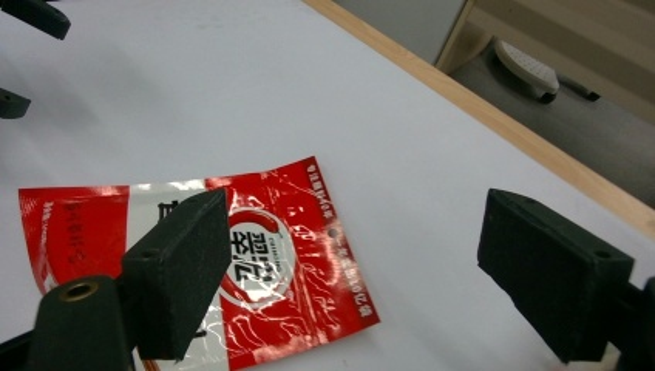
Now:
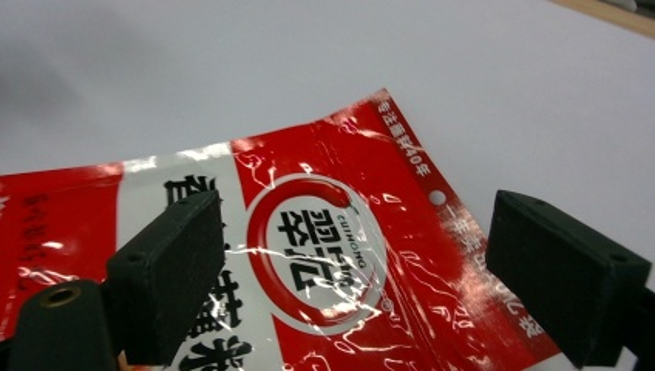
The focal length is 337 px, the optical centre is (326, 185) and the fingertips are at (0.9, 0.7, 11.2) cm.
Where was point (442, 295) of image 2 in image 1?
[321, 291]
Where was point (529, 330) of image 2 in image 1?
[363, 312]
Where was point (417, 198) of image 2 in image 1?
[321, 232]
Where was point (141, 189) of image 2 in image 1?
[143, 206]
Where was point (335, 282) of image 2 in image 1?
[261, 278]
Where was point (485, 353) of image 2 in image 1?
[338, 323]
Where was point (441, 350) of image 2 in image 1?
[314, 320]
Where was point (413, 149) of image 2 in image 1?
[324, 199]
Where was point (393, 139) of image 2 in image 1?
[313, 191]
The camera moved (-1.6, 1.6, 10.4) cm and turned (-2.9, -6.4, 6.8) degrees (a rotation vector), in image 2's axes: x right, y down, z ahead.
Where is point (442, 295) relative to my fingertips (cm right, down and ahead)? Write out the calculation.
Match in image 1: (321, 291)
Lens distortion: small
With the camera's turn undone = (321, 291) rotated by (2.9, 6.4, -6.8) degrees = (370, 271)
Parallax in x = 370 - 442 = -72 px
Pixels from centre = 370 - 326 = 44 px
Depth = (focal length * move right - pixels from centre * move ahead) / parallax = (337 * (-1.6) - 44 * 10.4) / (-72) = (-539.2 - 457.6) / (-72) = -996.8 / (-72) = 13.8 cm
Right of the camera = (x - centre x) * depth / focal length = (442 - 326) * 13.8 / 337 = 4.8 cm
Down from the camera = (y - centre y) * depth / focal length = (295 - 185) * 13.8 / 337 = 4.5 cm
Offset = (right, down, depth) - fingertips = (4.8, 4.5, 13.8) - (0.9, 0.7, 11.2) = (3.9, 3.8, 2.6) cm
Between the fingers? no
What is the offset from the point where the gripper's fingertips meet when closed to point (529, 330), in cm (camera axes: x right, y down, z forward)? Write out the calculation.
Match in image 1: (363, 312)
Lens distortion: small
With the camera's turn undone = (363, 312) rotated by (2.9, 6.4, -6.8) degrees = (415, 288)
Parallax in x = 415 - 529 = -114 px
Pixels from centre = 415 - 326 = 89 px
Depth = (focal length * move right - pixels from centre * move ahead) / parallax = (337 * (-1.6) - 89 * 10.4) / (-114) = (-539.2 - 925.6) / (-114) = -1464.8 / (-114) = 12.8 cm
Right of the camera = (x - centre x) * depth / focal length = (529 - 326) * 12.8 / 337 = 7.7 cm
Down from the camera = (y - centre y) * depth / focal length = (330 - 185) * 12.8 / 337 = 5.5 cm
Offset = (right, down, depth) - fingertips = (7.7, 5.5, 12.8) - (0.9, 0.7, 11.2) = (6.8, 4.8, 1.6) cm
Between the fingers? no
